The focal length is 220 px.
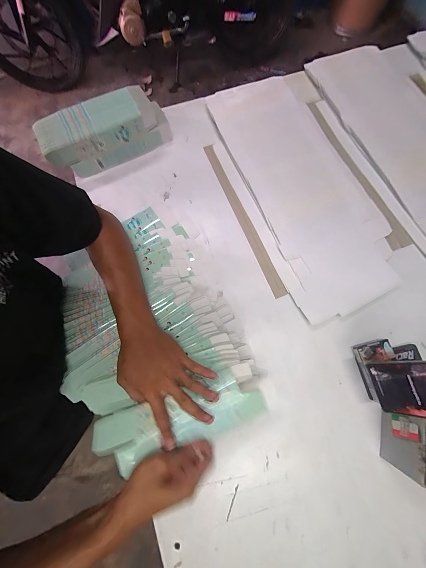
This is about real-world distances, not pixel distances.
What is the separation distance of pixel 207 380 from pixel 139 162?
525 millimetres

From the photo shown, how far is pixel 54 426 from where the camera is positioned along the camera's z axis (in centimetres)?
38.2

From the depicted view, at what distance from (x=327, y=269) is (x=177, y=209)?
0.35 meters

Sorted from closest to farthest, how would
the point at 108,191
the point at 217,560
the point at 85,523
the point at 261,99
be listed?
the point at 85,523 < the point at 217,560 < the point at 108,191 < the point at 261,99

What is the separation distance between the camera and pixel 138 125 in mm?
484

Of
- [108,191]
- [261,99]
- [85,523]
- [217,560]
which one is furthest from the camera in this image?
[261,99]

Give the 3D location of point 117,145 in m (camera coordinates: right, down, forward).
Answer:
(-0.218, -0.319, 0.505)

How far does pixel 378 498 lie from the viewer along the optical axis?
0.36 m

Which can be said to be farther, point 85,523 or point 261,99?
point 261,99

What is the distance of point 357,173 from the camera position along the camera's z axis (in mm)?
515

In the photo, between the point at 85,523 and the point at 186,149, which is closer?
the point at 85,523

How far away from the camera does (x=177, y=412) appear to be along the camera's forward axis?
32.6 cm

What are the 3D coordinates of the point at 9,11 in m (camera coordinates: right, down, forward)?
(-1.131, -1.515, 1.223)

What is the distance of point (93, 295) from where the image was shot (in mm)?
420

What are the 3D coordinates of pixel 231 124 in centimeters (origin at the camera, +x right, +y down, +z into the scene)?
(4.8, -42.3, 58.2)

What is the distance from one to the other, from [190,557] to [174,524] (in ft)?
0.17

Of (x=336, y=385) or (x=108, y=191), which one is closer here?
(x=336, y=385)

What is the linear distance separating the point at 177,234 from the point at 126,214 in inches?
5.18

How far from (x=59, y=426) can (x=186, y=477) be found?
0.850ft

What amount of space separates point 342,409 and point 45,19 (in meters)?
2.39

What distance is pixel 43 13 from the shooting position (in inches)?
51.58

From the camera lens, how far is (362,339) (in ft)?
1.40

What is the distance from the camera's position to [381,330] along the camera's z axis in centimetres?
43.3
